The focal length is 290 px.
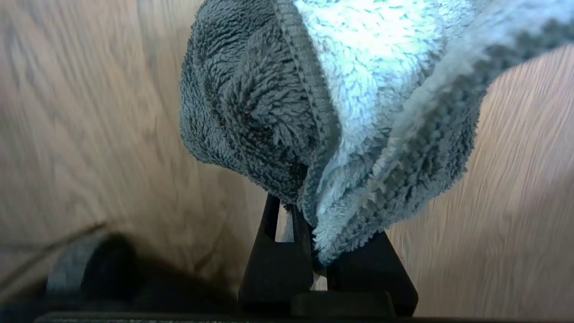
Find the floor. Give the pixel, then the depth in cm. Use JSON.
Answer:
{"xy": [90, 111], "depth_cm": 43.0}

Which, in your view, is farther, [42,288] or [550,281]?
[550,281]

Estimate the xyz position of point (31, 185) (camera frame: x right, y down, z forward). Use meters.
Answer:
(-0.435, 0.035, 0.481)

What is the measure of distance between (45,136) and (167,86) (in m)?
0.220

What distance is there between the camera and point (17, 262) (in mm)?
542

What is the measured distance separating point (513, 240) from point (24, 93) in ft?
2.772

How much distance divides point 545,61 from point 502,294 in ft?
1.496

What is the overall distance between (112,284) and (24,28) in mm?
388

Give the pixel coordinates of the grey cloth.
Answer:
(358, 90)

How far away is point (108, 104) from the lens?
16.73 inches

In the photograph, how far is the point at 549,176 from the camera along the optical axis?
0.471 m

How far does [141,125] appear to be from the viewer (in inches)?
17.23

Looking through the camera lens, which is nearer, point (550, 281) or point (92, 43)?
point (92, 43)

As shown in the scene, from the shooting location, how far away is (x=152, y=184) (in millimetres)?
479

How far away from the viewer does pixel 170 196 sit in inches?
19.16

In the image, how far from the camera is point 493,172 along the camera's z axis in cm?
46.1

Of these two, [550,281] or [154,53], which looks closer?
[154,53]

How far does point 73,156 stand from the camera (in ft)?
1.510

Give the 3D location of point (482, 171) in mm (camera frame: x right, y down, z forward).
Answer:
(309, 11, 457)
